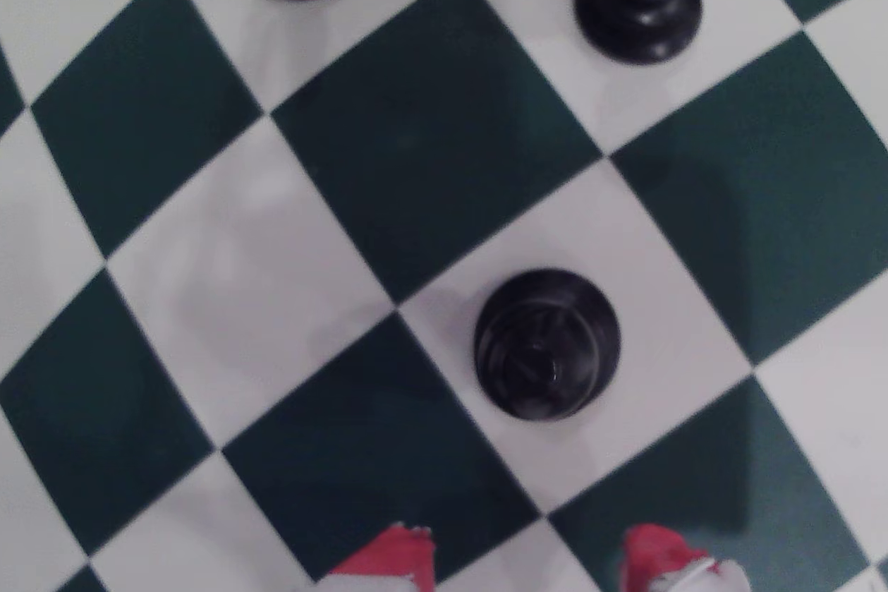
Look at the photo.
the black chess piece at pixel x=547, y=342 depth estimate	9.9 centimeters
